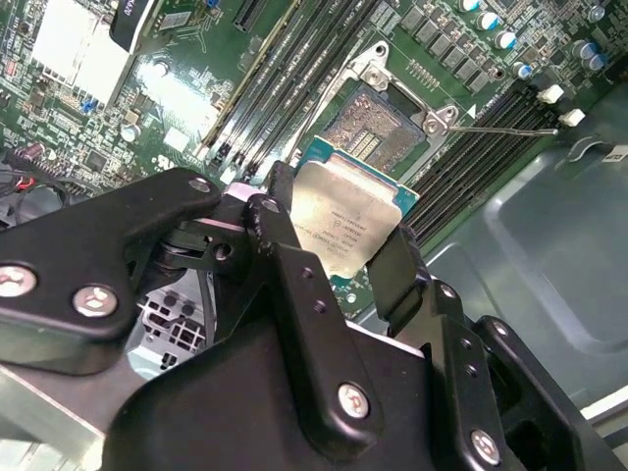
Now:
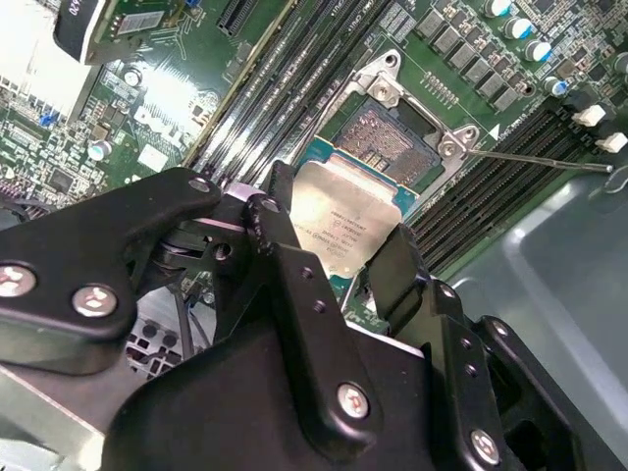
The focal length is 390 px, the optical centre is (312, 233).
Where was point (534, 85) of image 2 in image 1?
[504, 70]
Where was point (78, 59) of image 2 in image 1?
[127, 50]
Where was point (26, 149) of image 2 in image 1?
[68, 133]
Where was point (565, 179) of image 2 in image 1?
[537, 151]
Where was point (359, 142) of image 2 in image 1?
[355, 122]
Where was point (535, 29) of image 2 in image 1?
[502, 22]
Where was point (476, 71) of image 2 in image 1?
[453, 58]
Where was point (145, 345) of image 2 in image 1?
[167, 313]
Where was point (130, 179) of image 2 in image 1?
[157, 158]
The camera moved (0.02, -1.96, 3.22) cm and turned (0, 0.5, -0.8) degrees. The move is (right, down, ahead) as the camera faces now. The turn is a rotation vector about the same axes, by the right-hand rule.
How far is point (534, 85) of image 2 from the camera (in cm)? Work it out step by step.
In image 1: (504, 70)
Lens distortion: small
Without the rotation = (504, 70) rotated by (0, -0.5, 0.8) degrees = (502, 73)
Shift in x = 502 - 534 = -32 px
Pixels from centre = 502 - 312 = 190 px
Depth = (focal length · move right - pixels from centre · move ahead) / shift = (390 · 0.02 - 190 · 3.22) / (-32) = (7.8 - 611.8) / (-32) = -604 / (-32) = 18.9 cm
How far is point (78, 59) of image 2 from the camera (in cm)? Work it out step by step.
In image 1: (127, 50)
Lens distortion: small
Without the rotation = (127, 50) rotated by (0, -0.5, 0.8) degrees = (125, 47)
Shift in x = 125 - 78 = 47 px
Pixels from centre = 125 - 312 = -187 px
Depth = (focal length · move right - pixels from centre · move ahead) / shift = (390 · 0.02 - (-187) · 3.22) / 47 = (7.8 - (-602.14)) / 47 = 609.94 / 47 = 13.0 cm
